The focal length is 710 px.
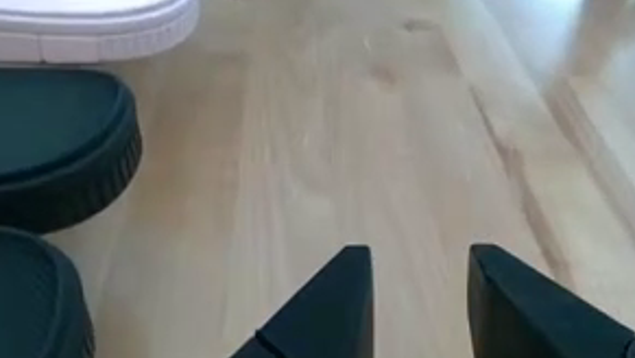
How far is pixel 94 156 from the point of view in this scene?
0.226 m

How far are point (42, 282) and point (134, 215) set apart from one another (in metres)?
0.139

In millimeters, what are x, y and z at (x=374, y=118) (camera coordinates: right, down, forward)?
(33, -35, 407)

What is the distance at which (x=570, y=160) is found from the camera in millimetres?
388

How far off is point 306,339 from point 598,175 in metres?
0.341

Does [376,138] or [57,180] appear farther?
[376,138]

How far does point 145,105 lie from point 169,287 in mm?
144

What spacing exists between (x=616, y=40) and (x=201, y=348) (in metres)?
0.431

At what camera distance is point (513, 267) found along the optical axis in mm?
94

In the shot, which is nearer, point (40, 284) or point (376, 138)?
point (40, 284)

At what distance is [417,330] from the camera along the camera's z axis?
27.3 cm

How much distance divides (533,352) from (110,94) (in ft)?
0.670

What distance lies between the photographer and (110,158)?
23.1 cm

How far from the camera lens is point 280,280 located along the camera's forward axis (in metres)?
0.289

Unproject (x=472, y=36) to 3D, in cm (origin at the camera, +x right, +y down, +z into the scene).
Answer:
(11.6, -10.7, 51.8)

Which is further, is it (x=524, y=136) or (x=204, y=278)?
(x=524, y=136)

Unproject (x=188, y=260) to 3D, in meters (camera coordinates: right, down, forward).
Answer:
(-0.052, 0.033, 0.294)

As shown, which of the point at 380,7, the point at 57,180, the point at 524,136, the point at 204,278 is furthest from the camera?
the point at 380,7

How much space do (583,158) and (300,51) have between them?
0.194 metres

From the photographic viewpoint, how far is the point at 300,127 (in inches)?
15.36

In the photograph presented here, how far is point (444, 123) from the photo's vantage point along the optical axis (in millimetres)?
410

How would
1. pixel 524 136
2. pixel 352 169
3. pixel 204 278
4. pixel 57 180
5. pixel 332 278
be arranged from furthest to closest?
1. pixel 524 136
2. pixel 352 169
3. pixel 204 278
4. pixel 57 180
5. pixel 332 278

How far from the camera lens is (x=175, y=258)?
29.4cm
